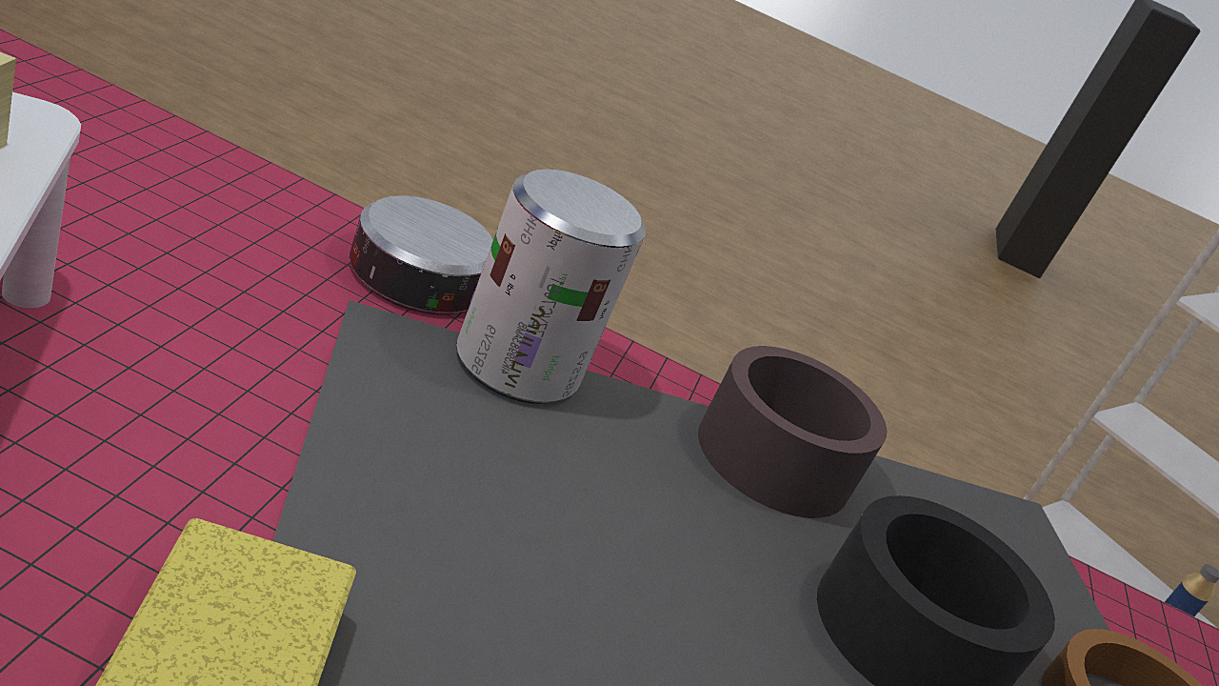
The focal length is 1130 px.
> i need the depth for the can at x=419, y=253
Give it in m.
0.644m
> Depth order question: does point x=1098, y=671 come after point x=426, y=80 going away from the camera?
no
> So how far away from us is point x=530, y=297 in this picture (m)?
0.583m
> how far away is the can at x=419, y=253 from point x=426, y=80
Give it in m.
2.208m
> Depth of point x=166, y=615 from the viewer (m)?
0.388m
